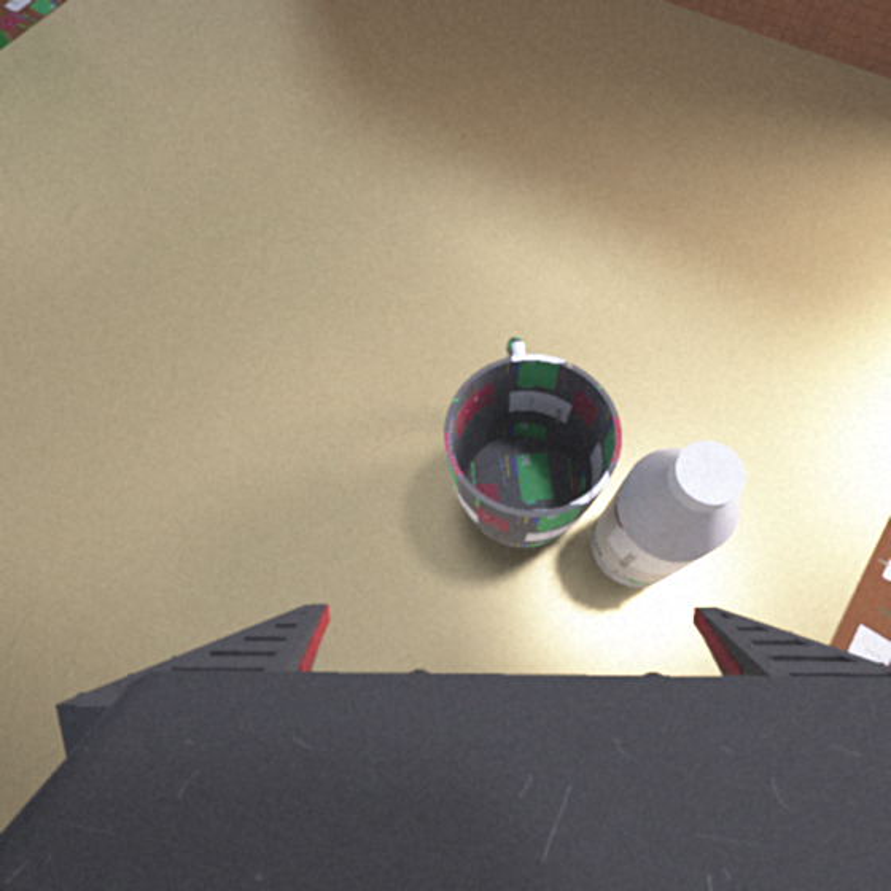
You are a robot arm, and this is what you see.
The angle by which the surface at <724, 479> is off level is 0 deg.
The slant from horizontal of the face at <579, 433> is 86 deg.
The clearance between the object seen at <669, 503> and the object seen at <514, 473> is 0.3 inches.
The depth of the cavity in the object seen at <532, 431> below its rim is 3.8 inches.
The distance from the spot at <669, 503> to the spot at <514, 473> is 5.7 inches.
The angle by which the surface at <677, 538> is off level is 60 deg.
